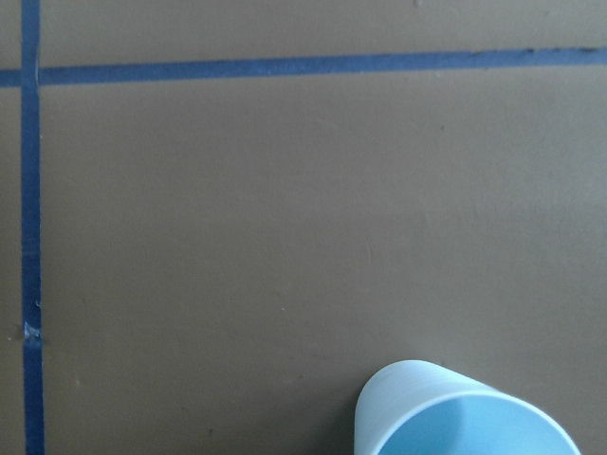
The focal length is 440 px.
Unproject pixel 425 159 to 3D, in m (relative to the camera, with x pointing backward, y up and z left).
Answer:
(-0.233, 0.037, -0.064)

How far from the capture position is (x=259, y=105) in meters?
0.234

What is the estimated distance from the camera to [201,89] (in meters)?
0.235

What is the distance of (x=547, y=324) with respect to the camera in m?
0.227

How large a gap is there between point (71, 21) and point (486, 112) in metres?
0.227

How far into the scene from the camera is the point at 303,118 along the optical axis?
0.767 feet

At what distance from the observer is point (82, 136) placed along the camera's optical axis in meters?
0.232

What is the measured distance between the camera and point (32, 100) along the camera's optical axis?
0.233 metres

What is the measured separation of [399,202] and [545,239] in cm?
7.8

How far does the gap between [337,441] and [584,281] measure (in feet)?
0.498

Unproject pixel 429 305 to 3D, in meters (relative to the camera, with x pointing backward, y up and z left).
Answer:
(-0.227, -0.039, -0.064)

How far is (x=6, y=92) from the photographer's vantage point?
0.767 ft

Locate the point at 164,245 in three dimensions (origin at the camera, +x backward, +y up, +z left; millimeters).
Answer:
(-229, -8, 72)

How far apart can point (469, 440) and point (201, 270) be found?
0.158 m

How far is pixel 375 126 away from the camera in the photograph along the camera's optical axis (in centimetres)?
23.4

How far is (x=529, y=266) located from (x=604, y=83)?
0.353ft

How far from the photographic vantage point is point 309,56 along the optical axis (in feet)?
0.775

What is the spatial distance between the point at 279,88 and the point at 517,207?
0.460 feet
